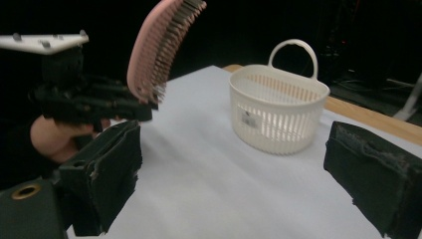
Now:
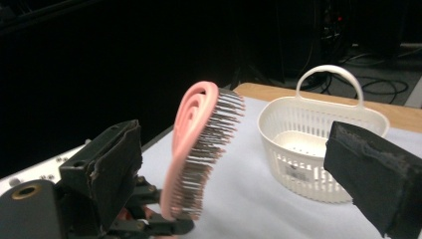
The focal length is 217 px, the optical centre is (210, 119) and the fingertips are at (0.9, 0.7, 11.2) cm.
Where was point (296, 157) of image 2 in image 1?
[250, 103]
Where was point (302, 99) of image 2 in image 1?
[272, 68]
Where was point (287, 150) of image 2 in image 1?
[245, 96]
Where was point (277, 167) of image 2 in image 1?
[235, 116]
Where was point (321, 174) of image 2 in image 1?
[268, 121]
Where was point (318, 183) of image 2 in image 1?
[265, 131]
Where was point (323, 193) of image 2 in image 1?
[266, 142]
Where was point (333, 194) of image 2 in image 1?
[275, 145]
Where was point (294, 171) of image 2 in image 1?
[247, 118]
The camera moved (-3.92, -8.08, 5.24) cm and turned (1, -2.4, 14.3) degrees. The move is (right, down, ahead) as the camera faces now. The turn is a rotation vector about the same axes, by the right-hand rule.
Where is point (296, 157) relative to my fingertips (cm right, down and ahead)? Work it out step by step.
In image 1: (250, 103)
Lens distortion: small
Without the rotation = (250, 103) rotated by (-1, 2.4, -14.3) degrees = (255, 96)
Shift in y = 96 − 157 = -61 px
Pixels from centre = 96 − 119 = -23 px
Depth = (focal length × move down − pixels from centre × move ahead) / shift = (217 × (-8.08) − (-23) × 5.24) / (-61) = (-1753.36 − (-120.52)) / (-61) = -1632.84 / (-61) = 26.8 cm
Right of the camera = (x − centre x) × depth / focal length = (296 − 210) × 26.8 / 217 = 10.6 cm
Down from the camera = (y − centre y) × depth / focal length = (157 − 119) × 26.8 / 217 = 4.7 cm
Offset = (right, down, depth) − fingertips = (10.6, 4.7, 26.8) − (0.9, 0.7, 11.2) = (9.7, 4.0, 15.6) cm
If I closed now, would that point be between the fingertips? no
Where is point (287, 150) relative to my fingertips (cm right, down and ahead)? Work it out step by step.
In image 1: (245, 96)
Lens distortion: small
Without the rotation = (245, 96) rotated by (-1, 2.4, -14.3) degrees = (248, 91)
Shift in y = 91 − 150 = -59 px
Pixels from centre = 91 − 119 = -28 px
Depth = (focal length × move down − pixels from centre × move ahead) / shift = (217 × (-8.08) − (-28) × 5.24) / (-59) = (-1753.36 − (-146.72)) / (-59) = -1606.64 / (-59) = 27.2 cm
Right of the camera = (x − centre x) × depth / focal length = (287 − 210) × 27.2 / 217 = 9.7 cm
Down from the camera = (y − centre y) × depth / focal length = (150 − 119) × 27.2 / 217 = 3.9 cm
Offset = (right, down, depth) − fingertips = (9.7, 3.9, 27.2) − (0.9, 0.7, 11.2) = (8.8, 3.2, 16.0) cm
If I closed now, would that point be between the fingertips? no
